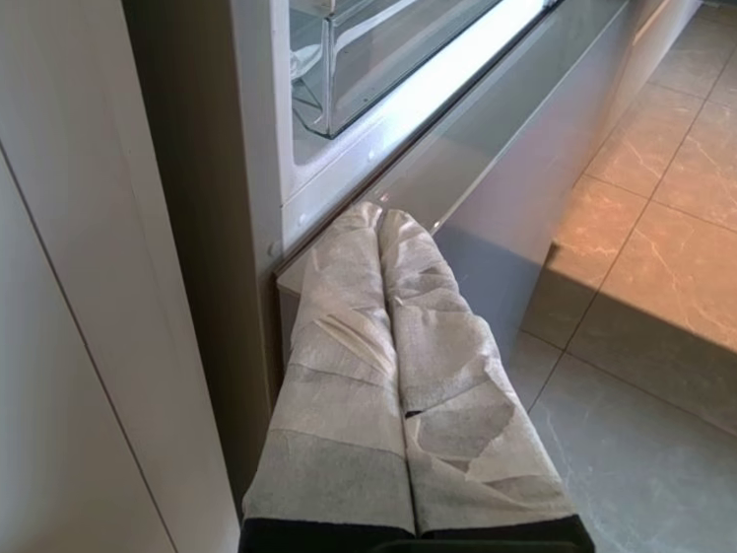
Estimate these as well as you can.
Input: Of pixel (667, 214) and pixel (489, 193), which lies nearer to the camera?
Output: Pixel (489, 193)
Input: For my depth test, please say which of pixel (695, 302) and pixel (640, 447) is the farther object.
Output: Pixel (695, 302)
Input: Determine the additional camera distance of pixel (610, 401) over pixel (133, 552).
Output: 2.9 feet
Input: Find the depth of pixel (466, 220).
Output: 1.7 feet
